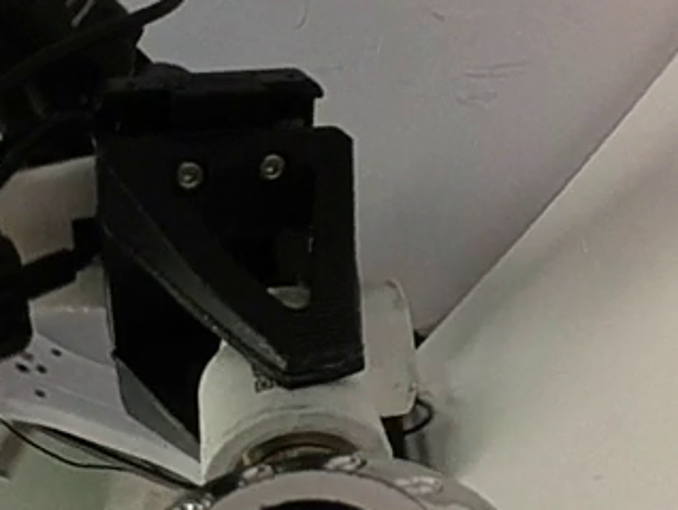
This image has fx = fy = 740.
Operator: Which has the larger depth value, pixel column 448, row 447 or pixel column 79, row 421?
A: pixel column 79, row 421
B: pixel column 448, row 447
Robot: B
Operator: Estimate the distance from the camera to pixel column 431, row 395.
A: 53.4 inches
B: 25.9 inches
Robot: B
Operator: Give an estimate of the distance between pixel column 448, row 447 and pixel column 15, row 54.
A: 18.9 inches
B: 30.5 inches
C: 49.1 inches
D: 11.8 inches
Robot: A
Operator: What's the range from the camera to pixel column 231, row 265?
A: 3.1 inches
B: 21.4 inches
C: 5.9 inches
D: 11.3 inches
Robot: C
Operator: Give me the depth of pixel column 15, row 54.
A: 9.1 inches
B: 13.2 inches
Robot: A
Operator: how far away is pixel column 408, row 218 from the camera in this shot
A: 13.3 inches
B: 51.5 inches
C: 26.1 inches
D: 6.7 inches
Robot: C
Operator: Need depth of pixel column 397, row 380 from the camera.
A: 14.7 inches
B: 9.9 inches
C: 6.6 inches
Robot: C
